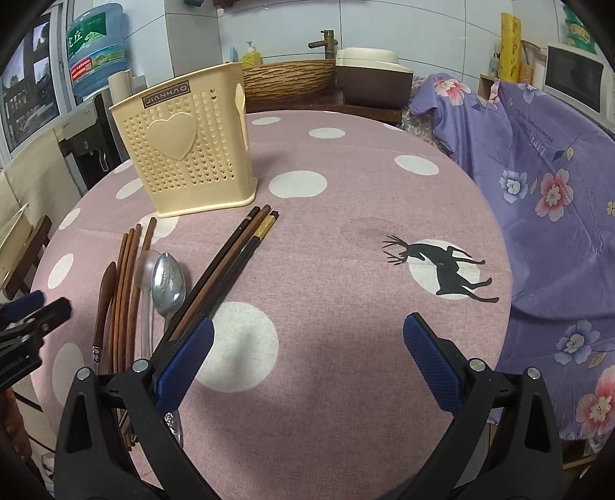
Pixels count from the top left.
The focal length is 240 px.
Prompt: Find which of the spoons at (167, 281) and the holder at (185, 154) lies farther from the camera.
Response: The holder is more distant.

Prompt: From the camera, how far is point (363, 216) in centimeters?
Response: I'd estimate 23 centimeters.

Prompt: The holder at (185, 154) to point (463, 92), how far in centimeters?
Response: That's roughly 74 centimeters.

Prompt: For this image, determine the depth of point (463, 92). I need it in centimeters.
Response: 47 centimeters, roughly.

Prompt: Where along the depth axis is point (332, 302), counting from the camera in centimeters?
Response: 17 centimeters.

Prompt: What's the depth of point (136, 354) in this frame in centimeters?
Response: Somewhere near 13 centimeters.

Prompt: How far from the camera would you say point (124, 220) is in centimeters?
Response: Somewhere near 26 centimeters.

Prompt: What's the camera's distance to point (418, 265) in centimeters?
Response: Maybe 19 centimeters.

